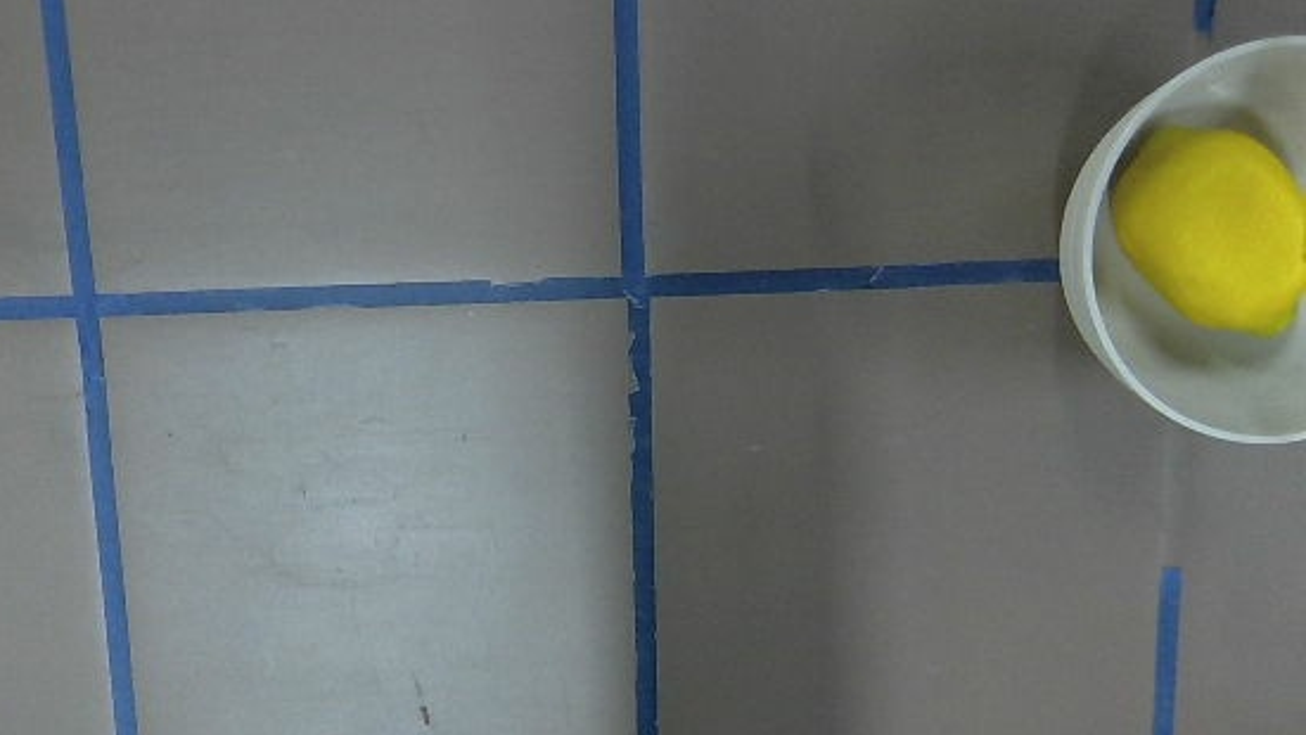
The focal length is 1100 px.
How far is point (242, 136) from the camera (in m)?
0.467
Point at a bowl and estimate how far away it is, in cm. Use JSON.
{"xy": [1236, 385], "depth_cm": 47.2}
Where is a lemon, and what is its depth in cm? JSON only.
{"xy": [1207, 207], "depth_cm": 42.2}
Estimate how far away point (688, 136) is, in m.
0.468
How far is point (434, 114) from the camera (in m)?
0.466
